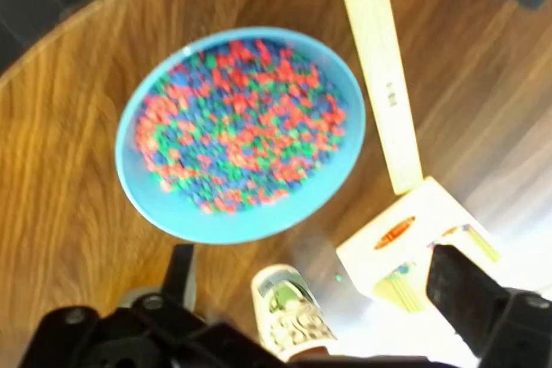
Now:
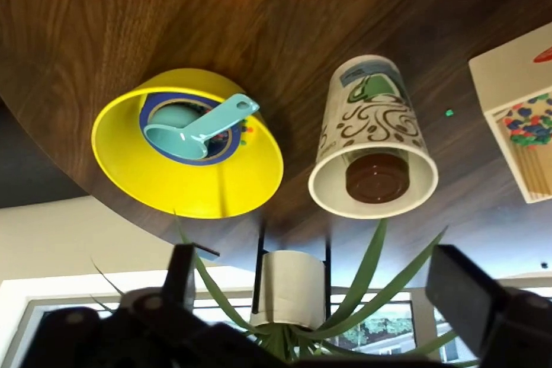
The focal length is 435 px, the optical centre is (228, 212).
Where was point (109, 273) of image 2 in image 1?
out of view
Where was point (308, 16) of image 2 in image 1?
[222, 260]
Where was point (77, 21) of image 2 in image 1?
hidden
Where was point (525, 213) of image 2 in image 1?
hidden
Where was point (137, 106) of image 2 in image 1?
hidden
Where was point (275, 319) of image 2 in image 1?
out of view
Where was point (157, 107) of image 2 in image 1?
hidden
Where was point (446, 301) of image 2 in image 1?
on the gripper
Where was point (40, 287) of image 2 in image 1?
out of view
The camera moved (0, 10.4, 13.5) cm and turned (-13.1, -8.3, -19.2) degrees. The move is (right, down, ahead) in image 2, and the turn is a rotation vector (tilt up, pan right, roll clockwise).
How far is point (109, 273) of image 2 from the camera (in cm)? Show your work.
Same point in image 1: out of view, so can't triangulate
Estimated depth: about 129.2 cm
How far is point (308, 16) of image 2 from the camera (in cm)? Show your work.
Same point in image 1: (222, 260)
Lens distortion: small
With the camera's turn undone = (222, 260) rotated by (13.1, 8.3, 19.2) degrees = (286, 168)
Shift in y = 168 - 16 = 152 px
Pixels from centre = 168 - 212 = -44 px
Depth = (focal length * move down - pixels from centre * move ahead) / shift = (435 * 10.4 - (-44) * 13.5) / 152 = (4524 - (-594)) / 152 = 5118 / 152 = 33.7 cm
